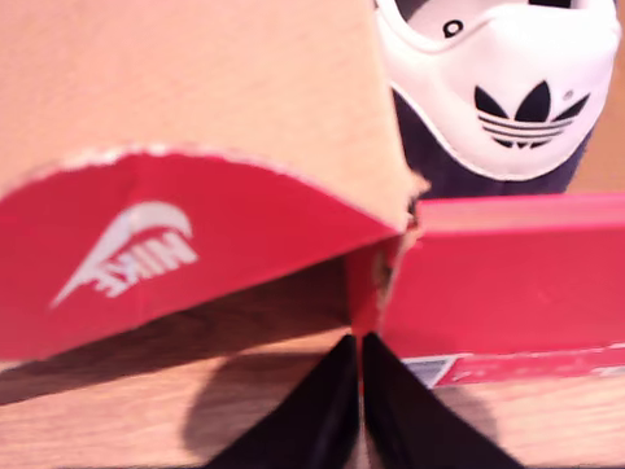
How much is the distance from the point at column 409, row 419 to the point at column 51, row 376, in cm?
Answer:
14 centimetres.
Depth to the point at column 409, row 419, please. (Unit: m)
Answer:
0.09 metres.
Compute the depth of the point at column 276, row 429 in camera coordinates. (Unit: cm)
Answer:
9 centimetres.
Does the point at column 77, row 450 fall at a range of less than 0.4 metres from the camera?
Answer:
Yes.
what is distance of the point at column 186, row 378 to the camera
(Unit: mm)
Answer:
189 millimetres.
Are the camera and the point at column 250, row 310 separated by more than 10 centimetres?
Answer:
Yes.
